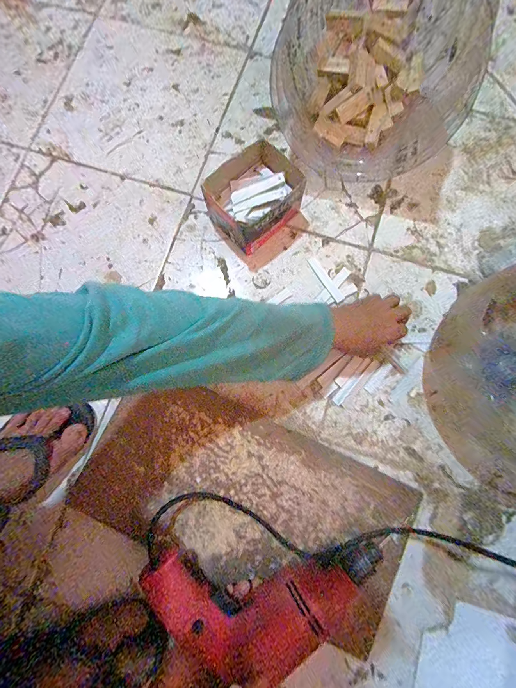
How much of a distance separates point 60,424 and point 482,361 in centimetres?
58.9

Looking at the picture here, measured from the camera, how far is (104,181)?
500 millimetres

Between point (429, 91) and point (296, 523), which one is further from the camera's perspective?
point (429, 91)

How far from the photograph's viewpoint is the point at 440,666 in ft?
1.214

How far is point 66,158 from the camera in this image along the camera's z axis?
50.7 centimetres

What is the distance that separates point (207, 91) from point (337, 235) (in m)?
0.338

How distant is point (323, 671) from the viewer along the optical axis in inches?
15.02

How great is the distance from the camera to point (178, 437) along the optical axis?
41.1 centimetres

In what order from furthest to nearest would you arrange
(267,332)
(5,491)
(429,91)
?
1. (429,91)
2. (5,491)
3. (267,332)

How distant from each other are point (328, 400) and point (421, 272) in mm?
244

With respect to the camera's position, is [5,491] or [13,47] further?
[13,47]

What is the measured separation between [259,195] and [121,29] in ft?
1.409

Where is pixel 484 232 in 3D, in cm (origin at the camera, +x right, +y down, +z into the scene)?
(35.3, -17.4, 48.0)

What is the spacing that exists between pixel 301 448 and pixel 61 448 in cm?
31.4

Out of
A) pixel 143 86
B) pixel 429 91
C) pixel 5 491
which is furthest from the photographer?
pixel 143 86

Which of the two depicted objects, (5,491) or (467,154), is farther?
(467,154)

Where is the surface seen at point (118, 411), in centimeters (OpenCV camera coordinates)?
(-18.4, 8.9, 40.7)

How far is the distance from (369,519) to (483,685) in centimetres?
22.0

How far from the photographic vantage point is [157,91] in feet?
1.726

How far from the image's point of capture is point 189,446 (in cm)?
41.0

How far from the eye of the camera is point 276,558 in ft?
1.254

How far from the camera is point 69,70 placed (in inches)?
20.93

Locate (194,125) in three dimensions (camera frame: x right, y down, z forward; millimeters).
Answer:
(-105, -363, 513)
